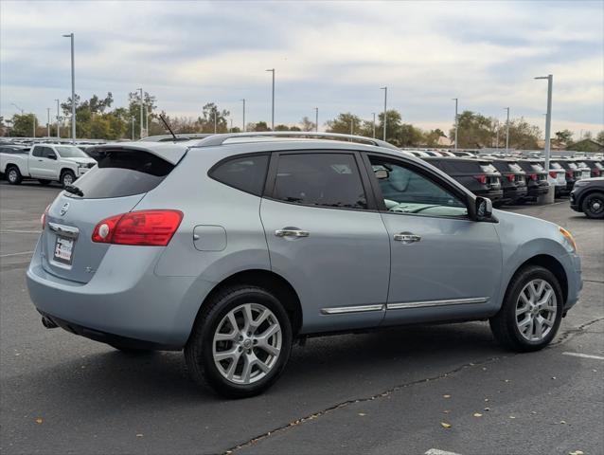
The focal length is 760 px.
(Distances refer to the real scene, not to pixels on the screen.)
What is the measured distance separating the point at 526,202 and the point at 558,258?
23283 millimetres

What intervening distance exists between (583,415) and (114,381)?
319cm

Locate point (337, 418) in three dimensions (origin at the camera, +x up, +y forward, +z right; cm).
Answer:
(-117, 465, 22)

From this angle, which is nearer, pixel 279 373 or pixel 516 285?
pixel 279 373

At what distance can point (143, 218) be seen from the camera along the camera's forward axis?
15.3 ft

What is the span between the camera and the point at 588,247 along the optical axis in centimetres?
1409

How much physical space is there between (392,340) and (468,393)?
1548 mm

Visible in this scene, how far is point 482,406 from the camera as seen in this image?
491 cm

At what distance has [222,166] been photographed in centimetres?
504

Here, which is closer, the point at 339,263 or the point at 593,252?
the point at 339,263

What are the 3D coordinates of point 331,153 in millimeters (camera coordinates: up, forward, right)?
(544, 5523, 218)

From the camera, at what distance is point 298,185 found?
5289 mm

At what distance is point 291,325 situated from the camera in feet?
17.1

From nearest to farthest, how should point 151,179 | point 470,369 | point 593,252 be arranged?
point 151,179
point 470,369
point 593,252

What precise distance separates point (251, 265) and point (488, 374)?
208cm

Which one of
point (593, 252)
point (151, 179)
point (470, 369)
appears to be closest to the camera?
point (151, 179)

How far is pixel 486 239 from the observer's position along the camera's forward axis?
19.8 ft

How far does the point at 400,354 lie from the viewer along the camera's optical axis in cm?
620

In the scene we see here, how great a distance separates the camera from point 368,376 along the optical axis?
5.57 m

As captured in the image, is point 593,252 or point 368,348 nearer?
point 368,348

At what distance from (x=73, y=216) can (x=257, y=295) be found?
1.34 m

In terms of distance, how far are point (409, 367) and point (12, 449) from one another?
2.96 metres

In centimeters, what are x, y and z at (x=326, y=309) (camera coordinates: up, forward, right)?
(-57, 524, 17)
